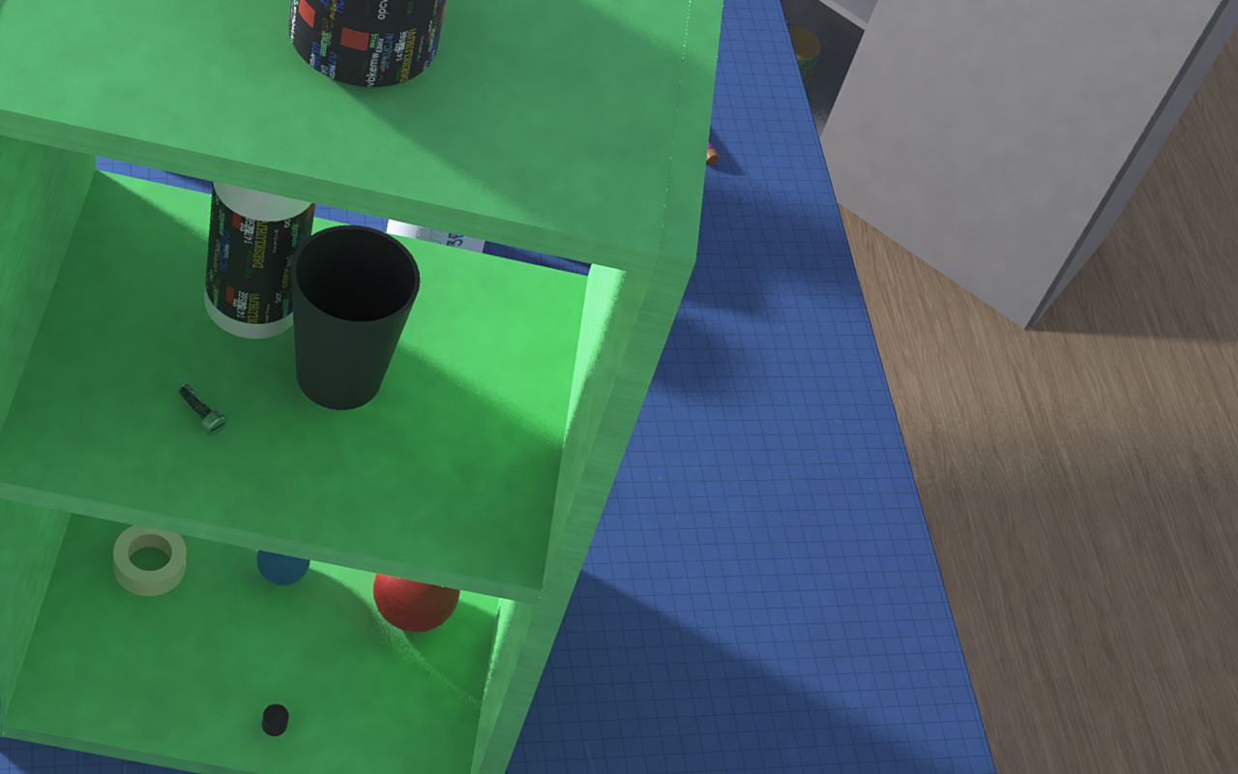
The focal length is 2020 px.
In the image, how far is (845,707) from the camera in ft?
5.190

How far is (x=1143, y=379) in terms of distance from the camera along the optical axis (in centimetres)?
311.2

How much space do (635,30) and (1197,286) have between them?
2403 millimetres

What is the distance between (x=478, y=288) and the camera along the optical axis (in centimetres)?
132.2

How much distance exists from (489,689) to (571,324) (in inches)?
11.56

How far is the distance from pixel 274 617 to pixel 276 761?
0.383 ft

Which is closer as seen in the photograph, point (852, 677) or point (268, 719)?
point (268, 719)

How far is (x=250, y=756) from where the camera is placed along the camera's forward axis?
1.436 m

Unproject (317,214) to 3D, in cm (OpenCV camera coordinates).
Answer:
(-26.3, -15.1, 176.4)

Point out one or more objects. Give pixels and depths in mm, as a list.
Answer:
- cup (349, 291): 1238 mm

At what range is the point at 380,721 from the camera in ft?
4.833

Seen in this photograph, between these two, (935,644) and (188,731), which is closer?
(188,731)

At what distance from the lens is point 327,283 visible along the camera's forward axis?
1227 mm

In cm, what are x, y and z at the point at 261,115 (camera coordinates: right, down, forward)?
(-16.8, -12.7, 94.9)

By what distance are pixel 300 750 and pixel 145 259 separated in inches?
15.18

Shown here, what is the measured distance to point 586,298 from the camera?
132.3 cm

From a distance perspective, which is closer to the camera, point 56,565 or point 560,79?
point 560,79

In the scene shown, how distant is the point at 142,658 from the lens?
146.3 centimetres
